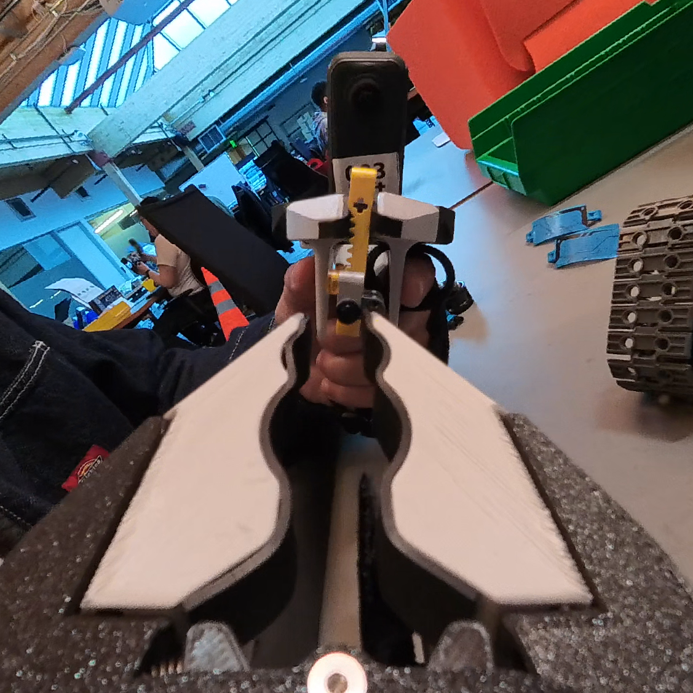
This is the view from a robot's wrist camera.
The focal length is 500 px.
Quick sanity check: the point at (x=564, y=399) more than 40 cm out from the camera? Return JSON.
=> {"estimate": false}
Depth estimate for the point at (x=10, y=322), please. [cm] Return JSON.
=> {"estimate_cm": 36.6}
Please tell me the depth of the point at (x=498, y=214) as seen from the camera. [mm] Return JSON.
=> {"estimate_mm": 638}
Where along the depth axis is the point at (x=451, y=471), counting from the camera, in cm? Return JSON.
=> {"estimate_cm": 8.2}
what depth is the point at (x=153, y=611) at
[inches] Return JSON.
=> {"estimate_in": 2.4}
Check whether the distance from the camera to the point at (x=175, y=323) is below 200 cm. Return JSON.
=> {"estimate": false}
